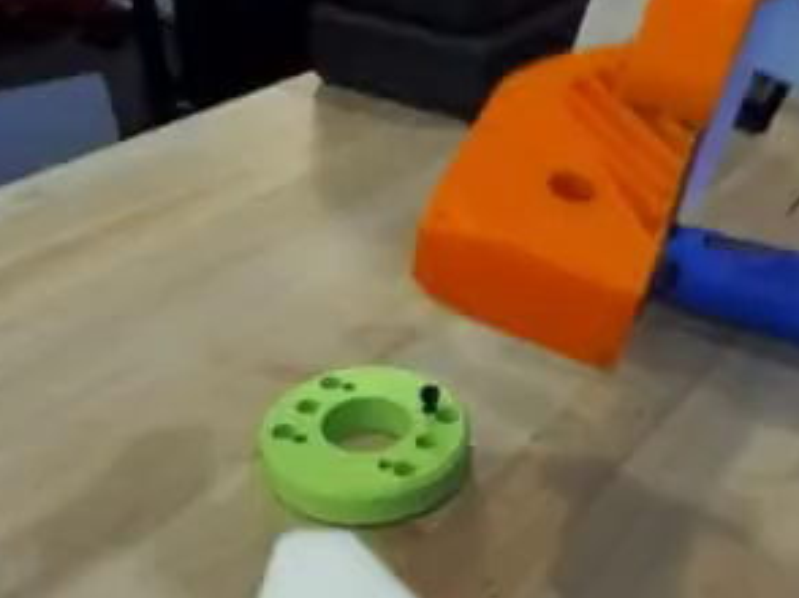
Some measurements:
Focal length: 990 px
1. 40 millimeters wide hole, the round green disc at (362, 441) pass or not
No
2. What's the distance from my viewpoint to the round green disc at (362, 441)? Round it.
17 inches
